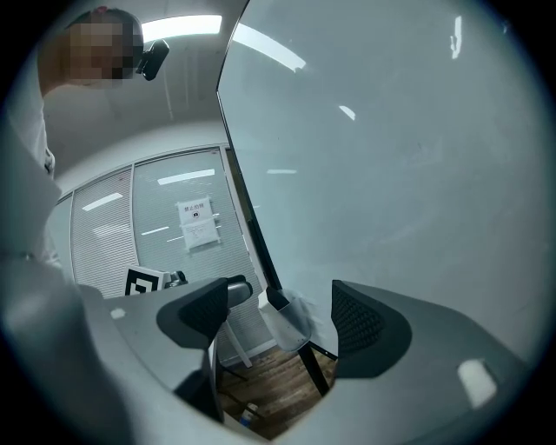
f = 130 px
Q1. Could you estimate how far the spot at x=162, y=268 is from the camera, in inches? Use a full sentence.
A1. From the viewpoint of this photo, the spot at x=162, y=268 is 36.5 in away.

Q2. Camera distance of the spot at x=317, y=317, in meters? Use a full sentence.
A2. The distance from the camera to the spot at x=317, y=317 is 0.184 m.

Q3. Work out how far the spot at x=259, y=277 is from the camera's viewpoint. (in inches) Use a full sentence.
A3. Along the camera's viewing axis, the spot at x=259, y=277 is 49.0 in out.

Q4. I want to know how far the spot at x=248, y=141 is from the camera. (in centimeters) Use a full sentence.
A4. The spot at x=248, y=141 has a depth from the camera of 24.0 cm.

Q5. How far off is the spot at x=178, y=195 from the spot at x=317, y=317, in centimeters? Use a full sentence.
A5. The segment joining the spot at x=317, y=317 and the spot at x=178, y=195 has a length of 150.8 cm.

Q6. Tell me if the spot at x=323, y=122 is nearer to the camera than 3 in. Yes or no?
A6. No.

